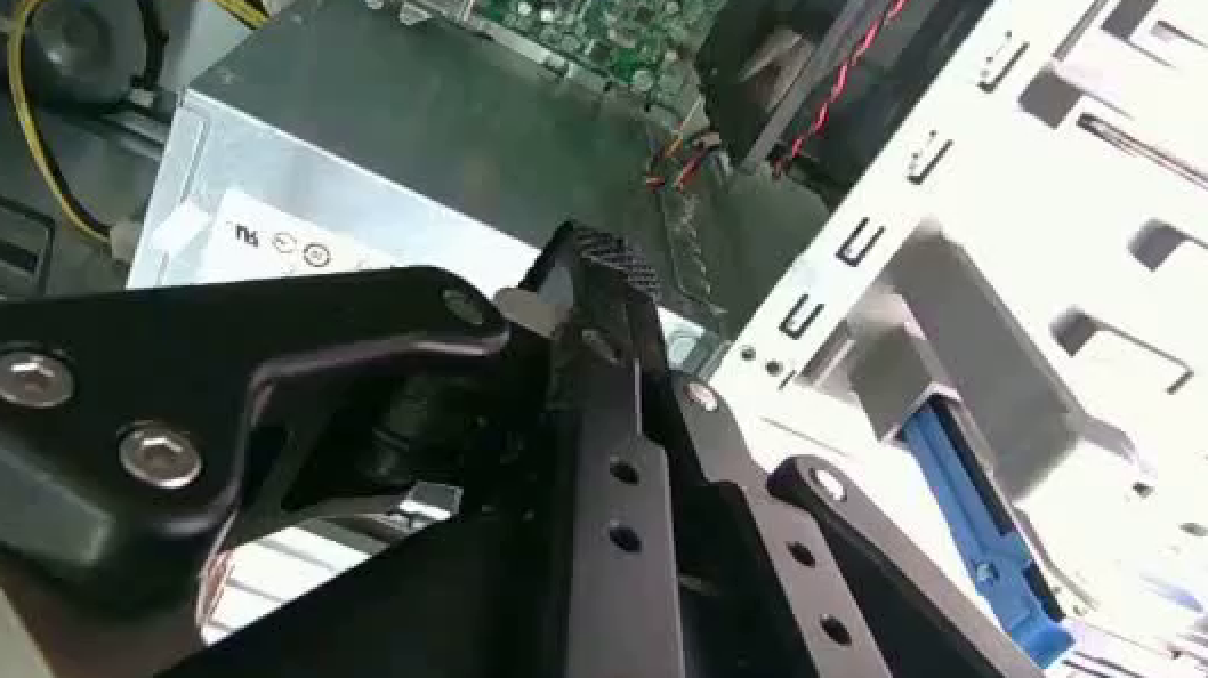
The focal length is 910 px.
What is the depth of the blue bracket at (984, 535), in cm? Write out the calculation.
Actual size: about 1.9 cm
Opposite edges: (961, 548), (1009, 523)
Apparent size = sqrt((1009 - 961)^2 + (548 - 523)^2) = 54 px
Depth = focal length * actual size / apparent size = 910 * 1.9 / 54 = 32.0 cm
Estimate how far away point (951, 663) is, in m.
0.095
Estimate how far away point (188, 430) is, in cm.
7.5
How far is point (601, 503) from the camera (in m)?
0.087
